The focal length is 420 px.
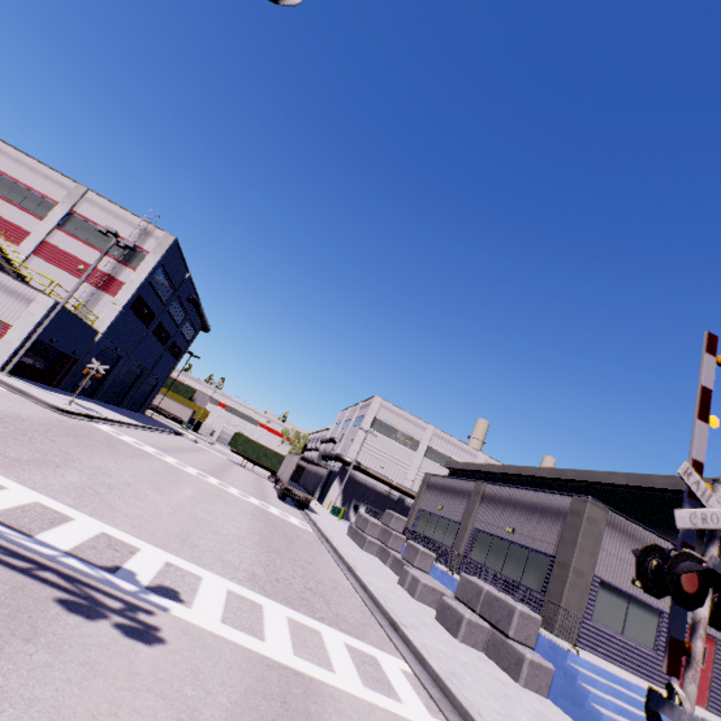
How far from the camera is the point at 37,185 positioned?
112 feet

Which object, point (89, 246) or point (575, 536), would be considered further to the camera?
point (89, 246)

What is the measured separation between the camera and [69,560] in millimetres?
6874

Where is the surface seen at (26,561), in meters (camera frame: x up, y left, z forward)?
(-2.86, 4.76, 6.20)

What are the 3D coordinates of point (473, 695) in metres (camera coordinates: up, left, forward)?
(-7.19, -2.43, 9.24)

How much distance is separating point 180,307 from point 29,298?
22.1m

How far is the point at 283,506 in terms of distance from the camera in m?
31.2

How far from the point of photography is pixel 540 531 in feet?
59.8

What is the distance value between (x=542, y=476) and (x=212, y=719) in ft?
103

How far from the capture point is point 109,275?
34.2 metres

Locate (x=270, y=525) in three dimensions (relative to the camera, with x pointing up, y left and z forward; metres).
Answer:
(-7.73, 4.24, 20.11)

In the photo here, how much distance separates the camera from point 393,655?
1025 centimetres

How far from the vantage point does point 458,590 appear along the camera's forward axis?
16952 mm

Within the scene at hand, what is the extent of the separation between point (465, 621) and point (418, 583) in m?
4.11

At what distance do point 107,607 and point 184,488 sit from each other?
42.7 ft

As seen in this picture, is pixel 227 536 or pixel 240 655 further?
pixel 227 536

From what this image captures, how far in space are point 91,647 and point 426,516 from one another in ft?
87.5

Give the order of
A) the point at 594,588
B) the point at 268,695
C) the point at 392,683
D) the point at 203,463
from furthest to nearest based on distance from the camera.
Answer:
the point at 203,463, the point at 594,588, the point at 392,683, the point at 268,695

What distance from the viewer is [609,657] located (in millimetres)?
15469

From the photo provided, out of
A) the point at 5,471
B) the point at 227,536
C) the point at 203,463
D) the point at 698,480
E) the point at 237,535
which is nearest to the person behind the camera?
the point at 698,480

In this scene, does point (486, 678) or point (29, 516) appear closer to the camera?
point (29, 516)

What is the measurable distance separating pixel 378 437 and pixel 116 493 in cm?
4258

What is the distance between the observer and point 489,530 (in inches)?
853
